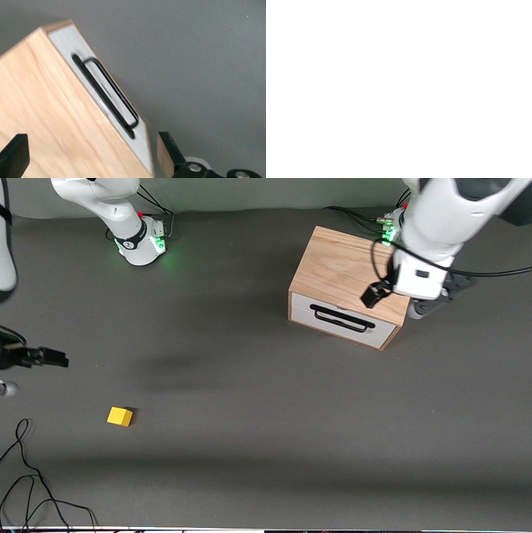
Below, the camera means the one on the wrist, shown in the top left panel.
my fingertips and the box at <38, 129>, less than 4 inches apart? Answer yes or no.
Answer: no
